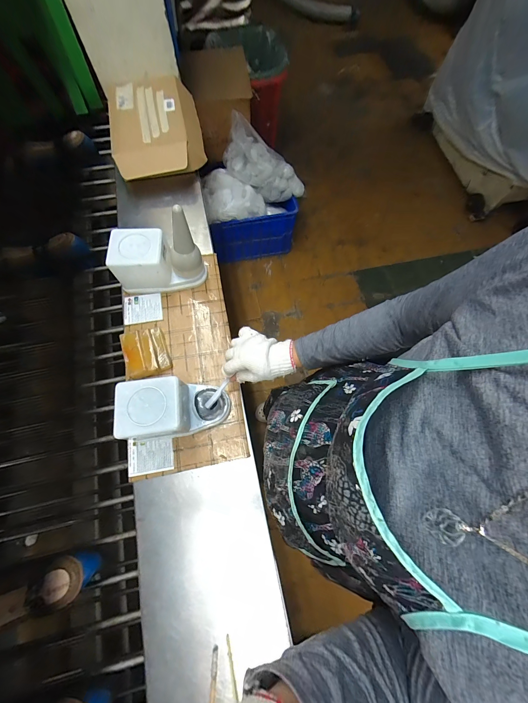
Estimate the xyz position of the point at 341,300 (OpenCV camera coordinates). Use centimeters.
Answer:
(46.2, -30.5, 155.6)

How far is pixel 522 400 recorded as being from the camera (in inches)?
5.85

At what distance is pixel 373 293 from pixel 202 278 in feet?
4.122

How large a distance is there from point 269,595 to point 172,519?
33.3 centimetres

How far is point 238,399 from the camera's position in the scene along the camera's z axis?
56.0 cm

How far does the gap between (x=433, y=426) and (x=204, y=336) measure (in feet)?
1.627

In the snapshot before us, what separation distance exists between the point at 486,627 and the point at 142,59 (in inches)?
52.38

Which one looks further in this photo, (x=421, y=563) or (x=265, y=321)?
(x=265, y=321)

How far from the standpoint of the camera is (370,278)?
1.652 m

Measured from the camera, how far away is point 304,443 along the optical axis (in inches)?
14.53

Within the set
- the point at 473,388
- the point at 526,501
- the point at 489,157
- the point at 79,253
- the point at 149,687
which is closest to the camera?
the point at 526,501

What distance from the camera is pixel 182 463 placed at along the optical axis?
515 mm

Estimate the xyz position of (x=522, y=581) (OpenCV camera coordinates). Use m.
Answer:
(0.135, 0.120, 0.137)

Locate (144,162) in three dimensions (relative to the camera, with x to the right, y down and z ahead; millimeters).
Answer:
(-321, -506, 702)

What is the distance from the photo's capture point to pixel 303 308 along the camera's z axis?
1.538m

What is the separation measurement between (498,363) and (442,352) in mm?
49

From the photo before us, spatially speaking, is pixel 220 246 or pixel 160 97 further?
pixel 220 246

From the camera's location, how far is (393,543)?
0.156m

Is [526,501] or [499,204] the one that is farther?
[499,204]

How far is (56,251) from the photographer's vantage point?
0.657m

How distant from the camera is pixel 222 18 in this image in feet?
4.745

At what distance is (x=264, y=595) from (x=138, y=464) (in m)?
0.431

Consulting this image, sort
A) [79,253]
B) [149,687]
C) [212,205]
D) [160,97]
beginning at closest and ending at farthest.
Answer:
[149,687], [79,253], [160,97], [212,205]
